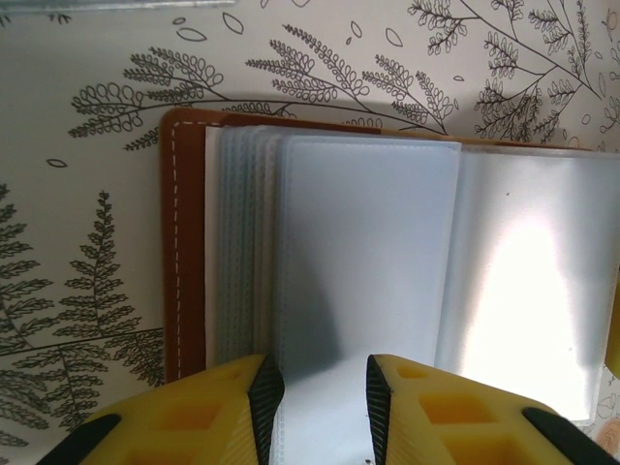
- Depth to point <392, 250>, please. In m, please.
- Looks like 0.097 meters.
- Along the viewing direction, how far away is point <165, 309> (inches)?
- Looks like 3.6 inches.
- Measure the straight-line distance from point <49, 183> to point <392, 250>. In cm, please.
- Roughly 7.8 centimeters in a straight line.
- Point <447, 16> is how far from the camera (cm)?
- Point <447, 16> sits about 11.6 centimeters away.
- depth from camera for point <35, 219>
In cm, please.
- 7.6 centimeters, roughly.
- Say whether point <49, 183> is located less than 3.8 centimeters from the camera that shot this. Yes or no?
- no
